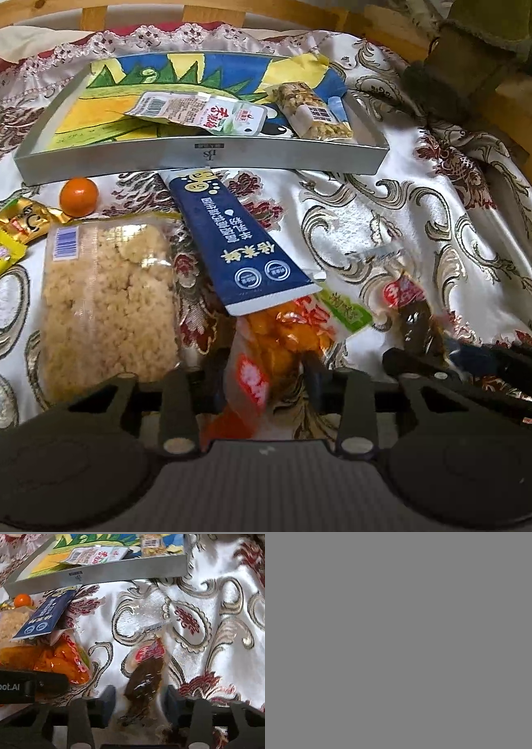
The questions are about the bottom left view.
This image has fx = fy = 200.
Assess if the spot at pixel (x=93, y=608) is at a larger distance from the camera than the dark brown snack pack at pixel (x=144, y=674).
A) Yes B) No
A
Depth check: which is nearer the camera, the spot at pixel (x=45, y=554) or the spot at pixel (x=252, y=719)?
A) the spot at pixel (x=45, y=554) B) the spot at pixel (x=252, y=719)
B
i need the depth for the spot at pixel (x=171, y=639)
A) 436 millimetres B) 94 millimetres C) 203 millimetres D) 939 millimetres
C
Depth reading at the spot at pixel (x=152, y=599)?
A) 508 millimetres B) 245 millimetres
B
